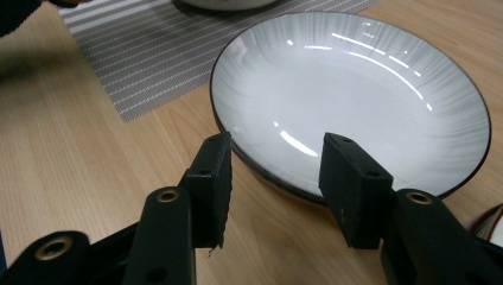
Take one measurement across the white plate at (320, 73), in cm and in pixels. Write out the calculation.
Actual size ≈ 17.1 cm
Edge pixels: (215, 108), (482, 100)
Size in pixels = √((482 - 215)² + (108 - 100)²) = 267 px
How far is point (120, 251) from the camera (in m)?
0.065
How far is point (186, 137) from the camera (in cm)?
19.5
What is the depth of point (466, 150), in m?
0.149
